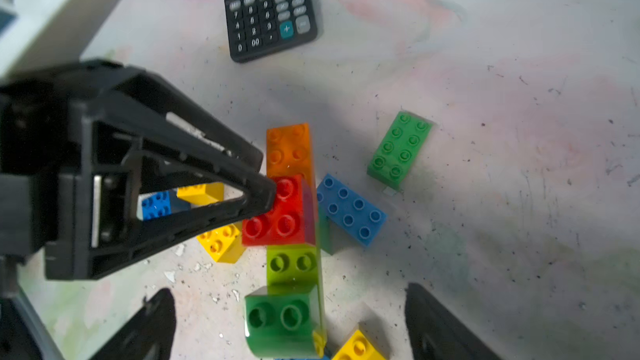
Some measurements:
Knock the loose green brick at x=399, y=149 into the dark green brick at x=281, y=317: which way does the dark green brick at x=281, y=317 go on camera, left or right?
left
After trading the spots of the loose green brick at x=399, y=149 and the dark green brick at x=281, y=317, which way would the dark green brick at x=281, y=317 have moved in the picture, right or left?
right
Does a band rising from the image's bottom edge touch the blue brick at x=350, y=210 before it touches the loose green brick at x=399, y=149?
yes
